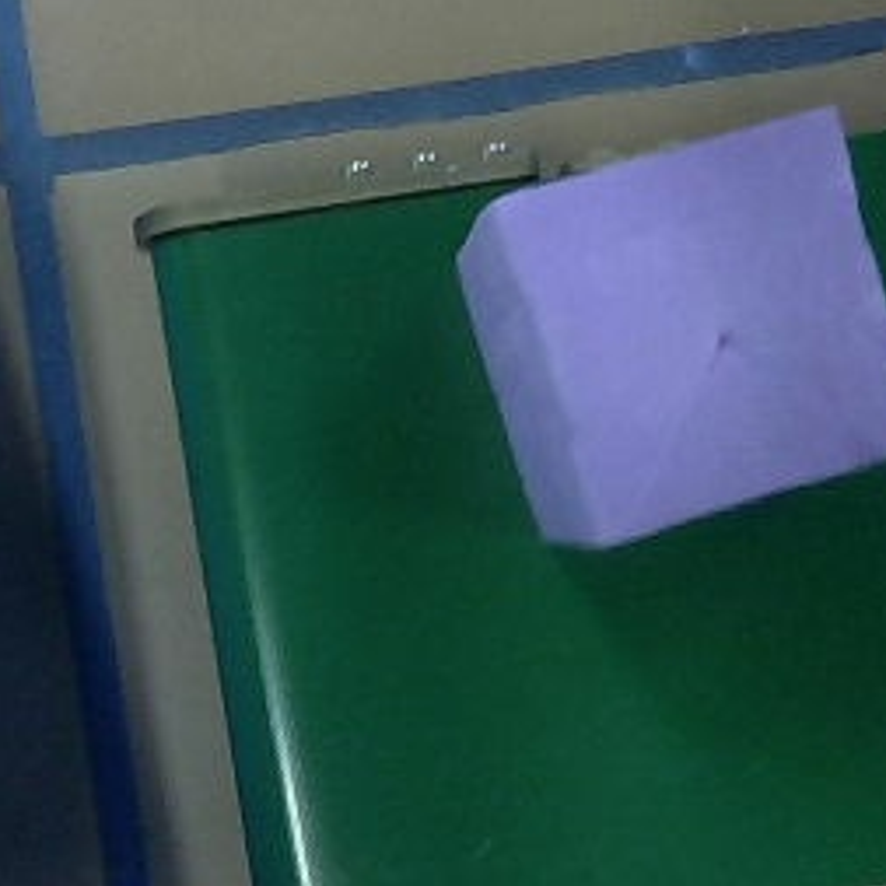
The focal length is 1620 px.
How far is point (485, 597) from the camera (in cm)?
31.2
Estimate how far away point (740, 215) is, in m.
0.283
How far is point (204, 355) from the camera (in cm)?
31.6
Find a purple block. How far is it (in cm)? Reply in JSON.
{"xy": [684, 330], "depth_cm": 28.0}
